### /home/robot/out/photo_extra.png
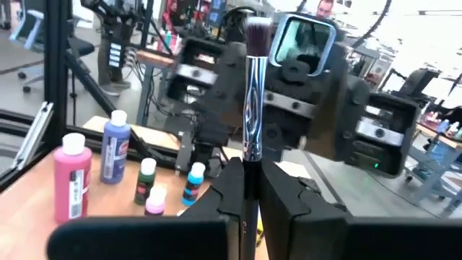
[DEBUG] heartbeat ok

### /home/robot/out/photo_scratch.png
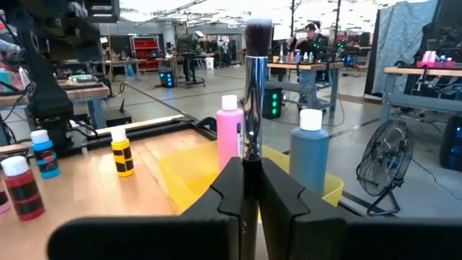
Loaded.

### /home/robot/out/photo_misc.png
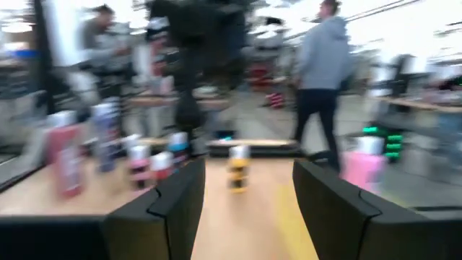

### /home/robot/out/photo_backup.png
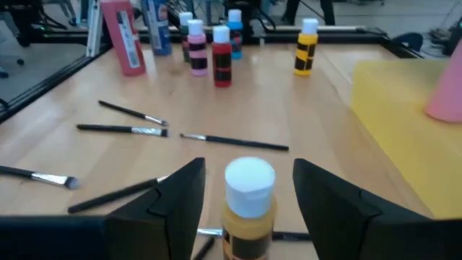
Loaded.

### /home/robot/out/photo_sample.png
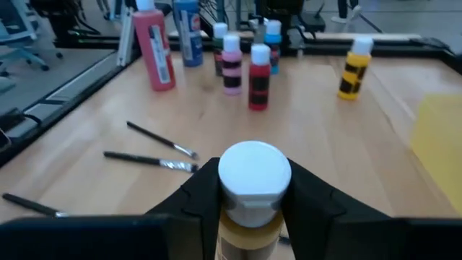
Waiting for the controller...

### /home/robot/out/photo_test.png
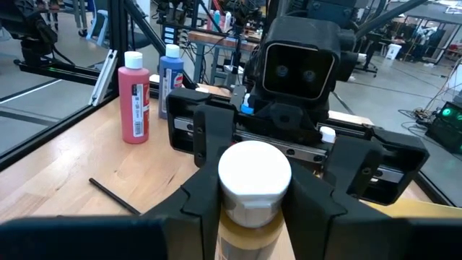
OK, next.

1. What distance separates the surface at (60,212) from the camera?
I'd say 0.289 m.
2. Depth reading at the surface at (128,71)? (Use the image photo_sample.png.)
Approximately 0.534 m.
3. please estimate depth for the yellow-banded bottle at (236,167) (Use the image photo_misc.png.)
It's roughly 0.492 m from the lens.
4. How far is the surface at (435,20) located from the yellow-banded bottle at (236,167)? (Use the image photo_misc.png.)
Looks like 4.809 m.
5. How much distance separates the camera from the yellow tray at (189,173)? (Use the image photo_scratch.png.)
Looks like 0.456 m.
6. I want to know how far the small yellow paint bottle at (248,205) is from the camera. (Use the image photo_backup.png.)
I'd say 0.122 m.
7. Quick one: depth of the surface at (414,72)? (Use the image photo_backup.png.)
It's roughly 0.348 m from the lens.
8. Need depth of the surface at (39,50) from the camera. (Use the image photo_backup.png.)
About 3.177 m.
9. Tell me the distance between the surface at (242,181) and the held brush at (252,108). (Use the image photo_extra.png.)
Just about 0.030 m.
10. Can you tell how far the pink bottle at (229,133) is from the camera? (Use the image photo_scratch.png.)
It's roughly 0.401 m from the lens.
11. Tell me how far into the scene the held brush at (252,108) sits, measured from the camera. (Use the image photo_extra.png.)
I'd say 0.095 m.
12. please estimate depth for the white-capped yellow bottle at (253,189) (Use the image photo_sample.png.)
0.081 m from the camera.
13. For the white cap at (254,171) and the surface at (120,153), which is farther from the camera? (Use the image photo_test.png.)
The surface at (120,153) lies farther out.
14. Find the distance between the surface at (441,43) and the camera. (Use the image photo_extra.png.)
Close to 3.796 m.
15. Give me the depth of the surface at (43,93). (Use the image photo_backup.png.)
0.427 m from the camera.
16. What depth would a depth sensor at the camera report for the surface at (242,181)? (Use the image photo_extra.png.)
Depth: 0.080 m.
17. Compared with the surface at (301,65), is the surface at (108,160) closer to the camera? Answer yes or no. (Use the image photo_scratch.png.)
Yes
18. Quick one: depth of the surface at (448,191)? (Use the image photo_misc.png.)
I'd estimate 2.405 m.
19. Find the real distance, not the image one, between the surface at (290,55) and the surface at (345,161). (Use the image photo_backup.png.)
~0.347 m
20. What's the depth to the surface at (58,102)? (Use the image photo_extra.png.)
Depth: 0.526 m.
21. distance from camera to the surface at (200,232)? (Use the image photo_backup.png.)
0.200 m from the camera.
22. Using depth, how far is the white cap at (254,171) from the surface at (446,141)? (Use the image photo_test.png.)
3.751 m or so.
